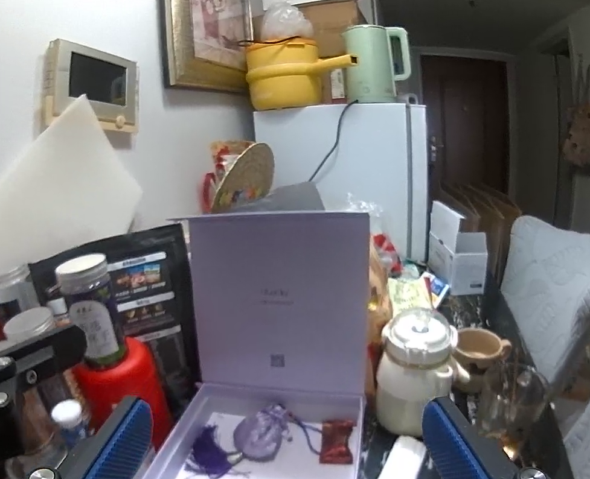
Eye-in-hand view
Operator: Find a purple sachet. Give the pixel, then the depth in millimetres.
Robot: (x=258, y=436), 408 mm
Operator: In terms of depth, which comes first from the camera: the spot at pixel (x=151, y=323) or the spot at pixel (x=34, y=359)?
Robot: spot at pixel (x=34, y=359)
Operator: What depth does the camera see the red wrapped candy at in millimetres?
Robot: 418
